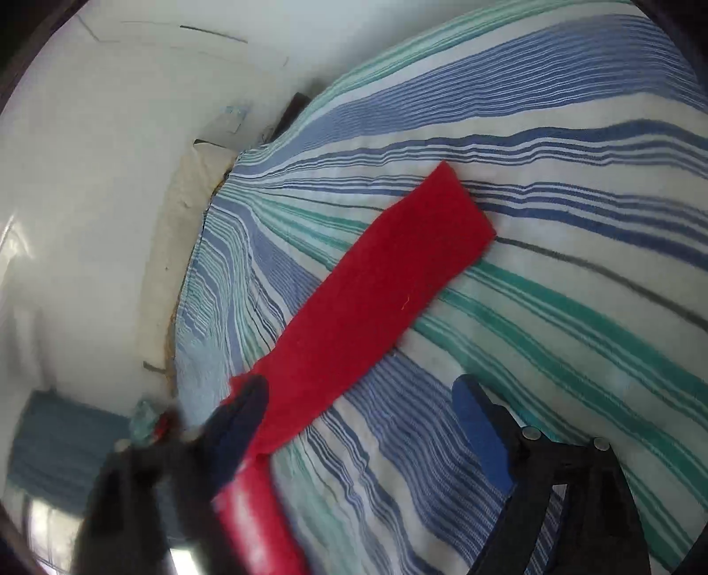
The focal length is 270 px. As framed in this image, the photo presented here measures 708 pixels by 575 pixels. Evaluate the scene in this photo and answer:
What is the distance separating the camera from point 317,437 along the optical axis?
18.7 centimetres

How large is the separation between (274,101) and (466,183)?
189.7 cm

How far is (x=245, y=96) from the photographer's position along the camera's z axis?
1.273 m

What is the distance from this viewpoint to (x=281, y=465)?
0.228 meters

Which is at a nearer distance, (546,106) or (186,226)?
(546,106)

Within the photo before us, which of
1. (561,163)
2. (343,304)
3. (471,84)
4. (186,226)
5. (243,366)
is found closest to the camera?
(561,163)

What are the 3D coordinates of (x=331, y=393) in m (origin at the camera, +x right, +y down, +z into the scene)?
(-0.019, 0.061, 0.181)

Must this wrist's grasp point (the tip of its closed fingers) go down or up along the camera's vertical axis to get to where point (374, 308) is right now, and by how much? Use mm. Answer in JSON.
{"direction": "up", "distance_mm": 35}

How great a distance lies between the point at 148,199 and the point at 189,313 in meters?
0.827

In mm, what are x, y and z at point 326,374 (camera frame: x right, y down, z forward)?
(-23, 48, 186)

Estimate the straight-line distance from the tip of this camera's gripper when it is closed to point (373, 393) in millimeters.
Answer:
24

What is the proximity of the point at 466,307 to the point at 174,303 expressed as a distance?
1.802m

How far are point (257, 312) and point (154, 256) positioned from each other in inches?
59.61

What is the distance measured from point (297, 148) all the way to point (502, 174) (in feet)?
1.237

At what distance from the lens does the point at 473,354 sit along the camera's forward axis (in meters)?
0.102

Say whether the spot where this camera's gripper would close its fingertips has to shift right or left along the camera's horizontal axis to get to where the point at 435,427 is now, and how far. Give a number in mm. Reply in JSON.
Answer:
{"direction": "right", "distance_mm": 31}

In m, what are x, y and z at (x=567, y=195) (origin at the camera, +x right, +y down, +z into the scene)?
(0.071, -0.038, 0.068)

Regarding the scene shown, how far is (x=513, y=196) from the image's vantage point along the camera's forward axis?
9.2cm

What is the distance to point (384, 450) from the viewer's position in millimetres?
127

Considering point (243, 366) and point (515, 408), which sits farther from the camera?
point (243, 366)

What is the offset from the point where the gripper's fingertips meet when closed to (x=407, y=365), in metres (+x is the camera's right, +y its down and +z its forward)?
(0.023, -0.007, 0.003)

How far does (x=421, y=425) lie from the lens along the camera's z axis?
11.3 cm

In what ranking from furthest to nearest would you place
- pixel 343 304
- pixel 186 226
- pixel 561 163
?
pixel 186 226, pixel 343 304, pixel 561 163

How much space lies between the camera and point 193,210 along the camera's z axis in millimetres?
1321

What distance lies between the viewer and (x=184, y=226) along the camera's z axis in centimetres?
133.1

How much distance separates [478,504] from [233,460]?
0.086 meters

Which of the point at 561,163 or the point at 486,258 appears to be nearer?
the point at 561,163
